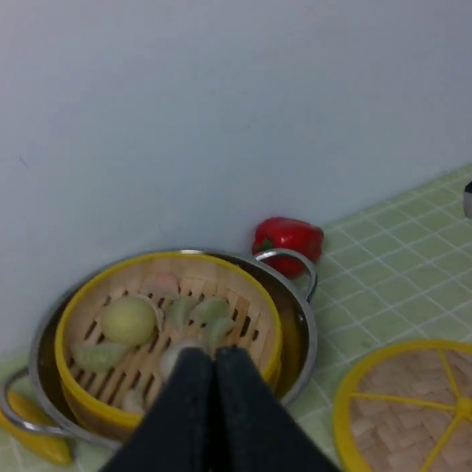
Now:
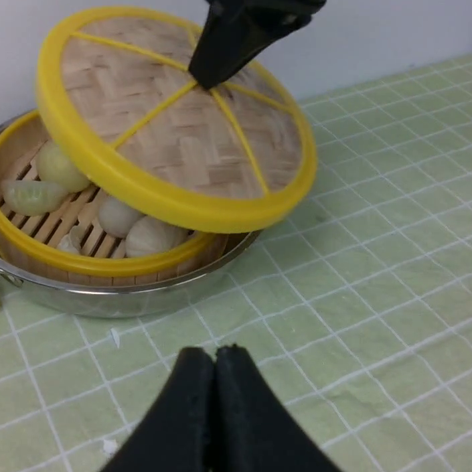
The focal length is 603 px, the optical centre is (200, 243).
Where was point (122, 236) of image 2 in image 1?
hidden
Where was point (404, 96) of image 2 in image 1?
[437, 205]
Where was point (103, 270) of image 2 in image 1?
hidden
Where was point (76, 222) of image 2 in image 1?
[138, 374]
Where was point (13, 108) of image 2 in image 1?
[76, 267]
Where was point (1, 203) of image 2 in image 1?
[71, 365]
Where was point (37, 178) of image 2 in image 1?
[102, 336]
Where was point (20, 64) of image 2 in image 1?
[81, 231]
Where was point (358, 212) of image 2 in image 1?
[402, 335]
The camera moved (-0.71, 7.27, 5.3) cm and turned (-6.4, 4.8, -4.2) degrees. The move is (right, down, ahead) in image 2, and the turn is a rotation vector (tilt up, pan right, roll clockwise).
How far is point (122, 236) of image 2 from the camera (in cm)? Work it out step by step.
In image 1: hidden, so can't triangulate
Depth by eye ≈ 48.9 cm
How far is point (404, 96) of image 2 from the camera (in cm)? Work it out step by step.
In image 1: (437, 205)
Lens distortion: small
Corrected for the turn = (437, 205) rotated by (6.4, -4.8, 4.2) degrees = (387, 154)
Disparity in y = 154 - 96 = 58 px
Pixels from centre = 154 - 243 = -89 px
Depth = (focal length × move down - pixels from centre × move ahead) / disparity = (603 × 7.27 - (-89) × 5.3) / 58 = (4383.81 - (-471.7)) / 58 = 4855.51 / 58 = 83.7 cm
